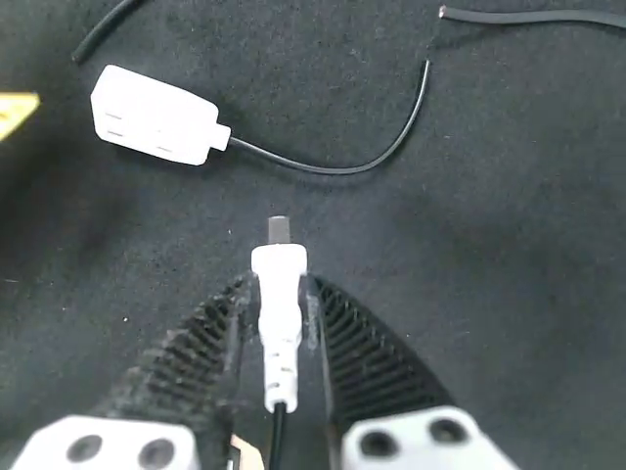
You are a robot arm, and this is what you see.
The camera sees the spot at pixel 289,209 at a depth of 22.5cm.
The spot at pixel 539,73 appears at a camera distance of 21.8cm.
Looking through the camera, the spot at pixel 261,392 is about 24.8cm away.
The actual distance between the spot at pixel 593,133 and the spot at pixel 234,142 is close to 18.1cm.
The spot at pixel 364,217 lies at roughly 22.9cm from the camera.
